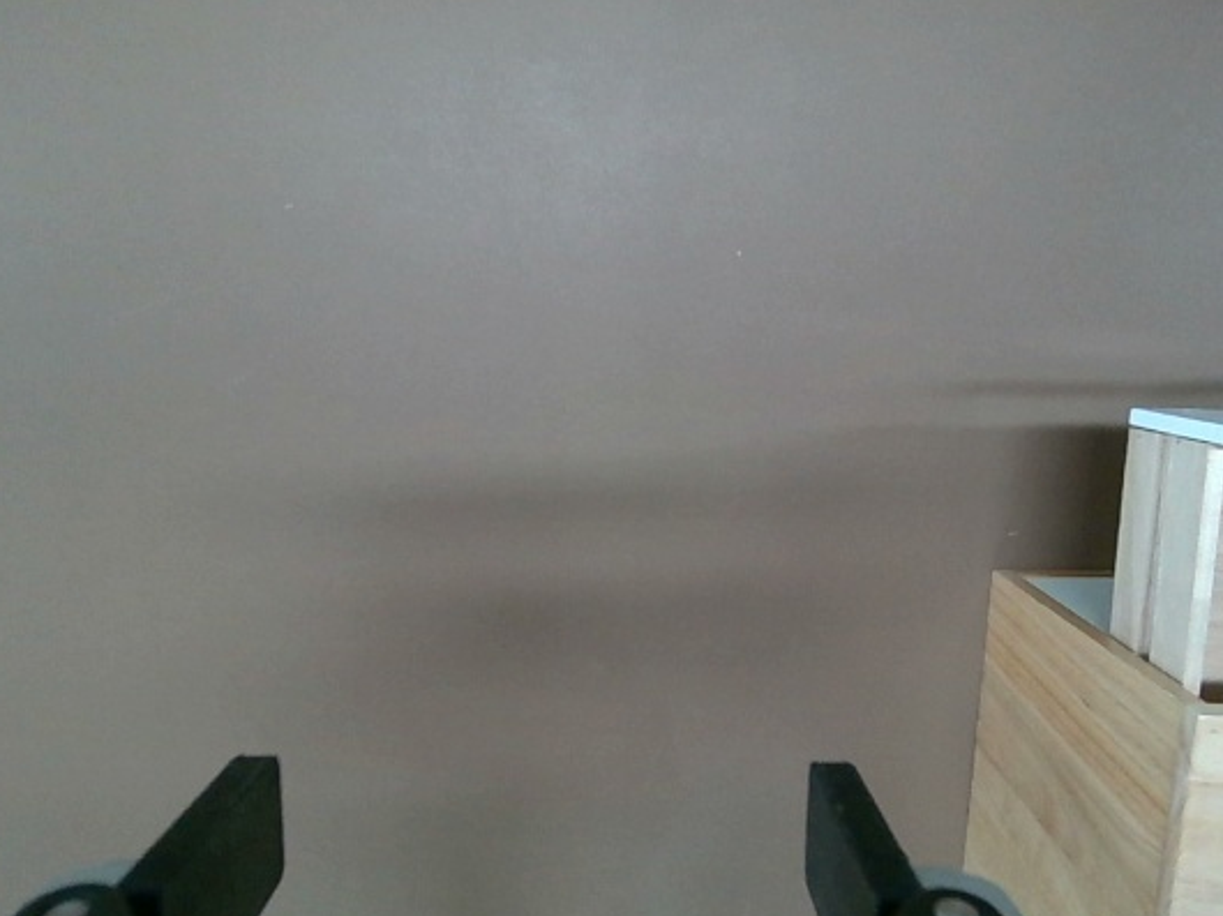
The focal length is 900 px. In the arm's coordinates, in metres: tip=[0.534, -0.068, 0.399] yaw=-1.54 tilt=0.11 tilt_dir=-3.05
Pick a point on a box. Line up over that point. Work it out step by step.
Box: pixel (1083, 804)
Going straight down, the gripper lands at: (583, 414)
Gap right in the picture ≈ 0.263 m
Gap up in the picture ≈ -0.194 m
Picture right, in the arm's axes = (cos(yaw), sin(yaw)) = (cos(-1.54), sin(-1.54)) = (0.031, -1.000)
Picture up, in the arm's axes = (-sin(yaw), cos(yaw)) = (1.000, 0.031)
Move = gap right × picture right + gap up × picture up = 0.263 × (0.031, -1.000) + (-0.194) × (1.000, 0.031) = (-0.186, -0.269) m
Goal = tip + move = (0.534, -0.068) + (-0.186, -0.269) = (0.348, -0.337) m
Length of the move = √((-0.186)² + (-0.269)²) = 0.327 m
Lined up to begin with (within 0.02 m)? 0.327 ≥ 0.02, so no
